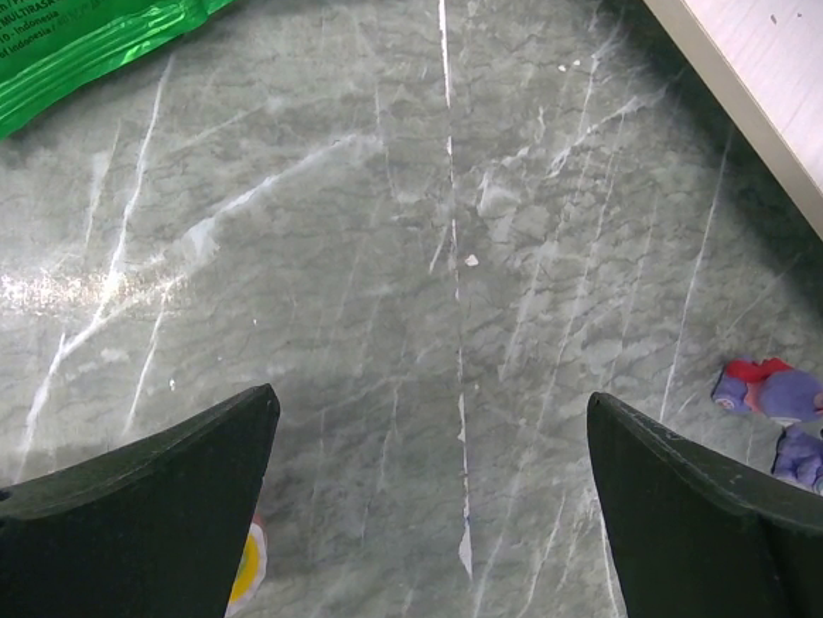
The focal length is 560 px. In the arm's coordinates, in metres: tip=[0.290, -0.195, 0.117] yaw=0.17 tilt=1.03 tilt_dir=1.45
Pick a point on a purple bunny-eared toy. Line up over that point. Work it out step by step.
Purple bunny-eared toy: pixel (774, 389)
Going straight down, the gripper lands at: (336, 393)
Error right in the picture ≈ 0.230 m
Error up in the picture ≈ 0.004 m
Picture right, in the arm's axes = (cos(yaw), sin(yaw)) = (cos(0.17), sin(0.17)) = (0.986, 0.169)
Picture up, in the arm's axes = (-sin(yaw), cos(yaw)) = (-0.169, 0.986)
Move = error right × picture right + error up × picture up = 0.230 × (0.986, 0.169) + 0.004 × (-0.169, 0.986) = (0.226, 0.043) m
New position = tip + move = (0.290, -0.195) + (0.226, 0.043) = (0.516, -0.152) m
Distance to move = √(0.226² + 0.043²) = 0.230 m
Lined up before moving (within 0.02 m)? 0.230 ≥ 0.02, so no
